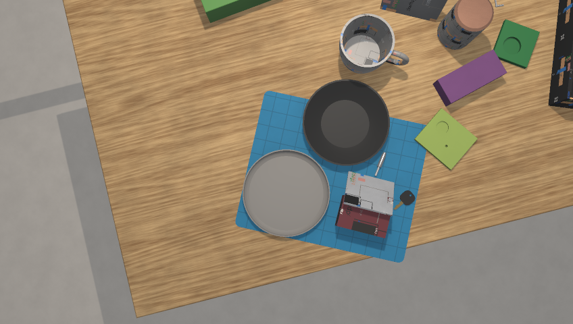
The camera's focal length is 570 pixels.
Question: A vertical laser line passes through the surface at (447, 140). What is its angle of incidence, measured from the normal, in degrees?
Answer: 0°

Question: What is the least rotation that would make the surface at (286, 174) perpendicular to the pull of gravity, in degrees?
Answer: 0°

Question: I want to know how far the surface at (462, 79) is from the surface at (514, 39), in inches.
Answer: 6 inches

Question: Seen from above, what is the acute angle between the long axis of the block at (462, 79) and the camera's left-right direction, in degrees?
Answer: 29°

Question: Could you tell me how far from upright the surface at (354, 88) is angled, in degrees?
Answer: 54°

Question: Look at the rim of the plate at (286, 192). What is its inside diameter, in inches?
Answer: 6 inches

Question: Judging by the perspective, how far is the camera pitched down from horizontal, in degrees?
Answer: 86°

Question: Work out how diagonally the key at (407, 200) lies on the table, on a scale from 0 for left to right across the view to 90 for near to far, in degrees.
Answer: 39°

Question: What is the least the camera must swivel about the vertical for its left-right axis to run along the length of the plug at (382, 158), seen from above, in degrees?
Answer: 68°

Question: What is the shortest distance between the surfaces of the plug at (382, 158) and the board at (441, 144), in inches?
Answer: 2 inches

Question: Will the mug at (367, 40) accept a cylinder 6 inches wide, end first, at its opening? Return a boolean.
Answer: False

